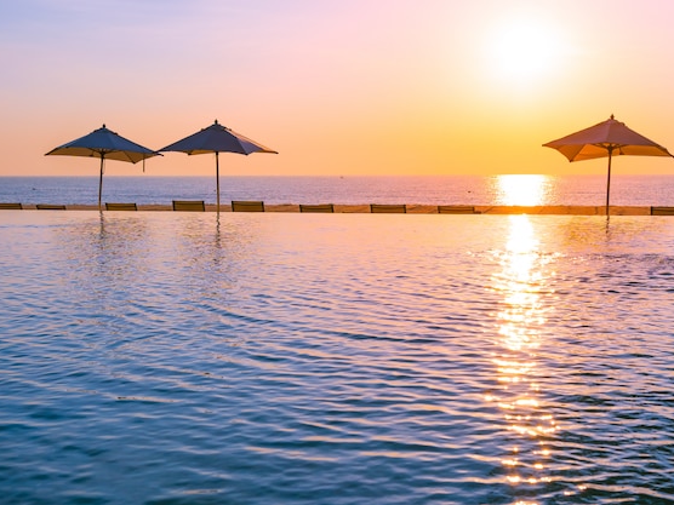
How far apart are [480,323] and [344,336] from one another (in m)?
2.19

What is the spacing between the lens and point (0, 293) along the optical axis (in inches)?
590

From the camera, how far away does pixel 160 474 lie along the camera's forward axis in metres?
6.12

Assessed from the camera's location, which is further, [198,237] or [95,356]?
[198,237]

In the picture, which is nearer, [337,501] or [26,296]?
[337,501]

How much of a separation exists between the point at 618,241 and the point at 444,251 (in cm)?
627

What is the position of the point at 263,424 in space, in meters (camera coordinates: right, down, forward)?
(-0.65, 1.53, 7.31)

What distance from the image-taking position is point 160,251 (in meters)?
22.0

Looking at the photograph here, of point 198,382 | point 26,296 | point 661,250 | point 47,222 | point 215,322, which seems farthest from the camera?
point 47,222

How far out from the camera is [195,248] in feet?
74.4

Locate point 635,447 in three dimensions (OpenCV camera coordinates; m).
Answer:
(2.45, 1.60, 6.68)

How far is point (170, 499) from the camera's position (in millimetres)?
5635

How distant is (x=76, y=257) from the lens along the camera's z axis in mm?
20411

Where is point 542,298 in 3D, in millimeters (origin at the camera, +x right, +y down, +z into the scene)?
(3720, 834, 14767)

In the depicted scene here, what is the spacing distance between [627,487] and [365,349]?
4.92 metres

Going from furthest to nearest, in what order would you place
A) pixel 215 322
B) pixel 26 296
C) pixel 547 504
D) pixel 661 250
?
pixel 661 250, pixel 26 296, pixel 215 322, pixel 547 504

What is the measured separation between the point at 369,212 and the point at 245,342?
28429 millimetres

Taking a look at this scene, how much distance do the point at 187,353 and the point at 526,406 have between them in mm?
4392

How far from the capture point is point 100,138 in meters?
36.0

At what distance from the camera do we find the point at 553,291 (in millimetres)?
15643

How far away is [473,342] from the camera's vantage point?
35.4 feet

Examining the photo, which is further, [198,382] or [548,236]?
[548,236]

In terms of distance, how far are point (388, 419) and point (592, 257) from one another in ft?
49.2
